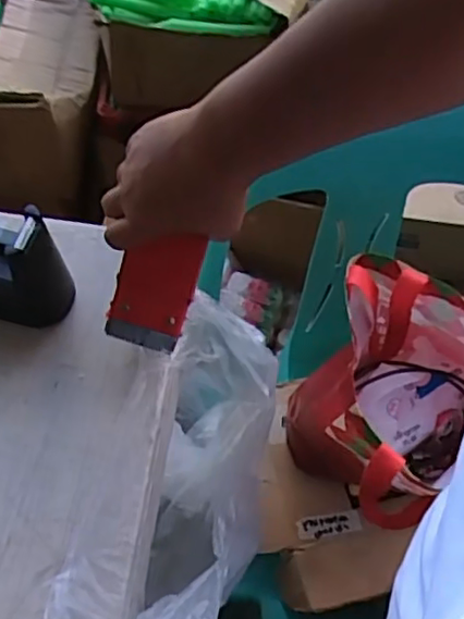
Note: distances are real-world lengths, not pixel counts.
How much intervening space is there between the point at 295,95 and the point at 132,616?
0.359 metres

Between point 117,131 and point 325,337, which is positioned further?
point 117,131

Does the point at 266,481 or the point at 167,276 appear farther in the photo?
the point at 266,481

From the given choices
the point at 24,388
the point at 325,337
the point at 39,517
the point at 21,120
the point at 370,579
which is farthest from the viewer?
the point at 21,120

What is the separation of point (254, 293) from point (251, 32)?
16.75 inches

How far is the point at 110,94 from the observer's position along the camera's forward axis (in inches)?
47.40

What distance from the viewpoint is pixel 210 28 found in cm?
110.6

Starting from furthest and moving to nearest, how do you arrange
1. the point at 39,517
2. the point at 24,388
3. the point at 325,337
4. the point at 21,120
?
the point at 21,120
the point at 325,337
the point at 24,388
the point at 39,517

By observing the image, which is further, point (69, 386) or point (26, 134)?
point (26, 134)

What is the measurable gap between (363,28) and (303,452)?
51.0 cm

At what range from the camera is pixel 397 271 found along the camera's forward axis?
25.37 inches

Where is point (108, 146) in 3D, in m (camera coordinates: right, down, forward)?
(-0.221, -0.288, 1.211)

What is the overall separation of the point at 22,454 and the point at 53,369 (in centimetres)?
7.2

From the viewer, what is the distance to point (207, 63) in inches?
45.06

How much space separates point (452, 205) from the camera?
989 millimetres

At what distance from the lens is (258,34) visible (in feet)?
3.669

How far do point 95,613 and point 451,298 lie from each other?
0.413 metres

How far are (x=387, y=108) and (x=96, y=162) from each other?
92.0 centimetres

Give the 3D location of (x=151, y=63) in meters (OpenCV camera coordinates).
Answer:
(-0.135, -0.409, 1.154)

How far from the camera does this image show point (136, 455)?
0.505 meters

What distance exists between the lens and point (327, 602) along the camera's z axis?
2.256 feet

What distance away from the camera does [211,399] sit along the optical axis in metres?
0.717

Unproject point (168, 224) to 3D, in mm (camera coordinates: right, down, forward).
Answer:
(-43, -56, 454)
